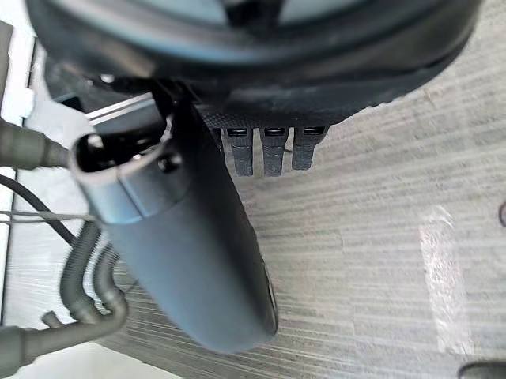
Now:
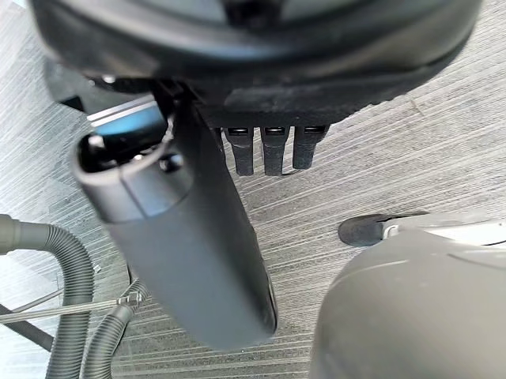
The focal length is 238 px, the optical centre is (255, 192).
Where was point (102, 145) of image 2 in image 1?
on the gripper
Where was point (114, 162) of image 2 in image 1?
on the gripper
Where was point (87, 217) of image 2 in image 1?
hidden
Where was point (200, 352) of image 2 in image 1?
hidden
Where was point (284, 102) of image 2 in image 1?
on the gripper
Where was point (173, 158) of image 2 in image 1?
on the gripper
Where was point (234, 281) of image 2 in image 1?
on the gripper
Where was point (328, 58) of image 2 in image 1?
on the gripper
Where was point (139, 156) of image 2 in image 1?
on the gripper
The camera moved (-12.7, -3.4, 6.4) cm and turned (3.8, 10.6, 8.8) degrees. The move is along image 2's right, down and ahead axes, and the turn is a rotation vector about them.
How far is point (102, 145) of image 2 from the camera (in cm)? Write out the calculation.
Match in image 1: it moves with the camera, so can't triangulate
Estimated depth ≈ 5.5 cm
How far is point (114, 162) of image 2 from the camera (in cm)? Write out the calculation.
Match in image 1: it moves with the camera, so can't triangulate
Estimated depth ≈ 5.6 cm
